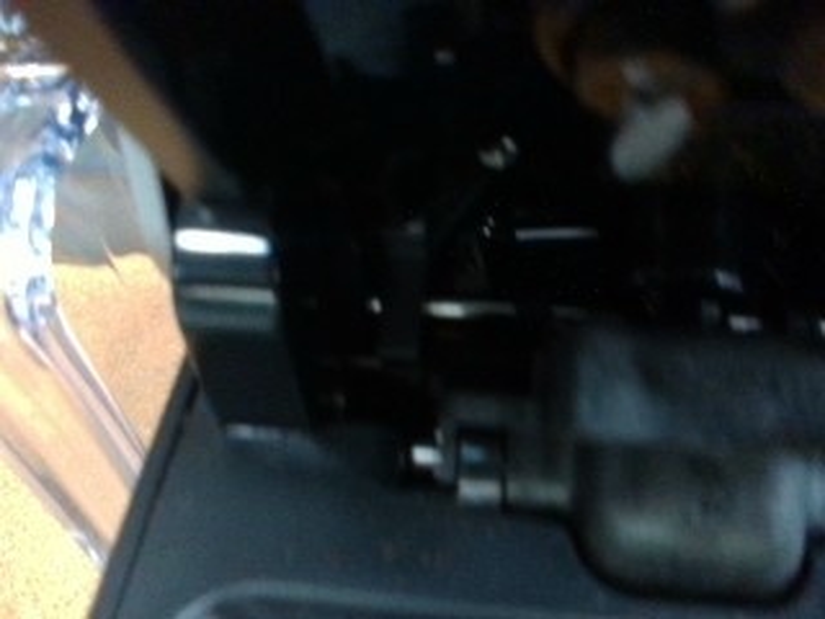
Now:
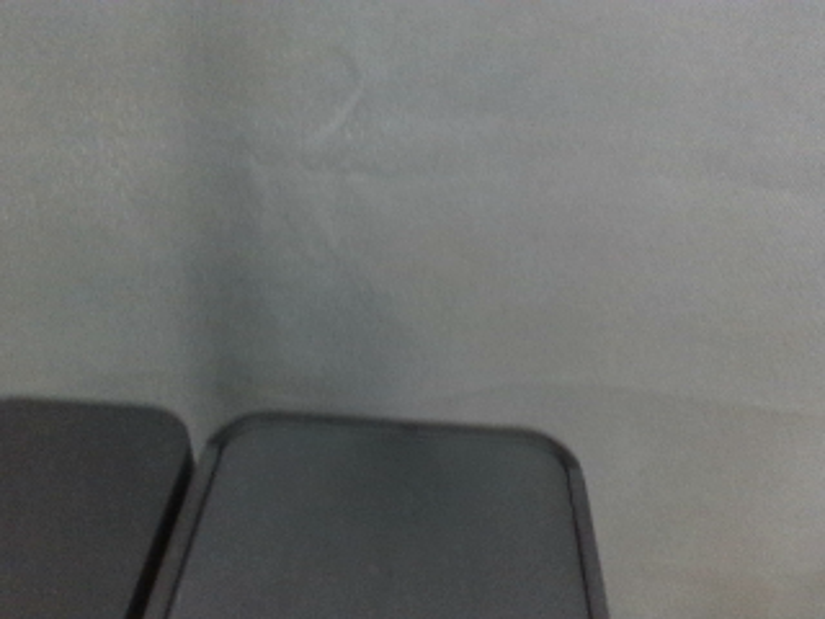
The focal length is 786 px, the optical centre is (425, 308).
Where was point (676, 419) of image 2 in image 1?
out of view
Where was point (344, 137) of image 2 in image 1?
out of view
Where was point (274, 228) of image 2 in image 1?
out of view
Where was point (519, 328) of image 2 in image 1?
out of view
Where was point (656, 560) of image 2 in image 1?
out of view
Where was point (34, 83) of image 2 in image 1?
out of view
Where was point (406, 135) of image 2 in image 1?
out of view
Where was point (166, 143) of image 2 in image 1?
out of view
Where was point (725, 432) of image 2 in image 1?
out of view
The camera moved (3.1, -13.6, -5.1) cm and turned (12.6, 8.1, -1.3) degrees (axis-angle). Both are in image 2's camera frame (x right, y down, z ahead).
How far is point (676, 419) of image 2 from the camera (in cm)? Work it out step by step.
Match in image 1: out of view, so can't triangulate
Estimated depth: about 45.7 cm
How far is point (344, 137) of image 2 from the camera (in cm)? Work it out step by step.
Match in image 1: out of view, so can't triangulate
Estimated depth: about 35.3 cm
